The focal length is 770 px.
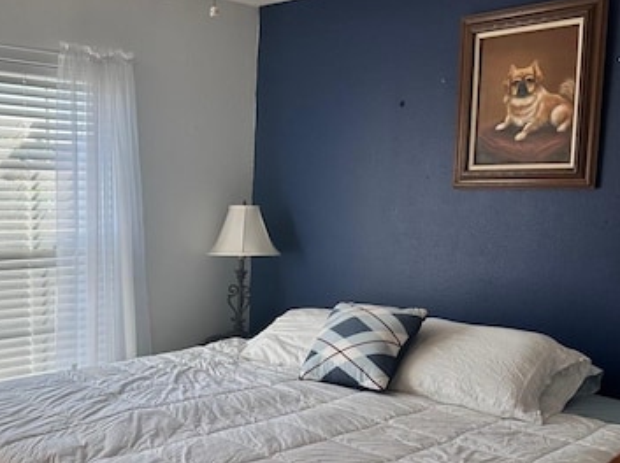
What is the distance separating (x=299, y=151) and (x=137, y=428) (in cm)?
220

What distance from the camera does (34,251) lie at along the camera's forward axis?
11.0 feet

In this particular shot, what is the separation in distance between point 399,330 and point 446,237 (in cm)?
71

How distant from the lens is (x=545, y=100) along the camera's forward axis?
3.26 metres

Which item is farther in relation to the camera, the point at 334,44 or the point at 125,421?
the point at 334,44

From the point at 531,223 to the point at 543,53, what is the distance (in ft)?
2.19

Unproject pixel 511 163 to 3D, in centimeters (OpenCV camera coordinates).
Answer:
(81, -27, 333)

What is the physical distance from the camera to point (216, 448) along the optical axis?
2.07m

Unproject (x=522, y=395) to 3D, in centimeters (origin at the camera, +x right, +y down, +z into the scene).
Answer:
(70, 55, 263)

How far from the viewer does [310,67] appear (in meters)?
4.06

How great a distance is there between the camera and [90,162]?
11.3ft

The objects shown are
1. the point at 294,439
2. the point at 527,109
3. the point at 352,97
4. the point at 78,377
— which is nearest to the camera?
the point at 294,439

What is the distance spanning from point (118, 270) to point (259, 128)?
1.22 metres

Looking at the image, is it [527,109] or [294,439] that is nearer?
[294,439]

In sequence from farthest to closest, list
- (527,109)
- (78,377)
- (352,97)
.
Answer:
(352,97) > (527,109) > (78,377)

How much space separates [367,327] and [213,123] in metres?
1.62

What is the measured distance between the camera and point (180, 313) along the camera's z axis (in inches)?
156

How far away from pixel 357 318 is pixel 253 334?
1358 millimetres

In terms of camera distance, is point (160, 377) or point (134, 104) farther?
point (134, 104)

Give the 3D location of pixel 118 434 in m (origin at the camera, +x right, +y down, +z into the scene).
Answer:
(-0.54, 0.58, 2.12)

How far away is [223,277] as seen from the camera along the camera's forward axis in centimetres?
421

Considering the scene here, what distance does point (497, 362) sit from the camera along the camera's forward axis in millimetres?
2740

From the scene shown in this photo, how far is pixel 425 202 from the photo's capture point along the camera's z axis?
3607 millimetres
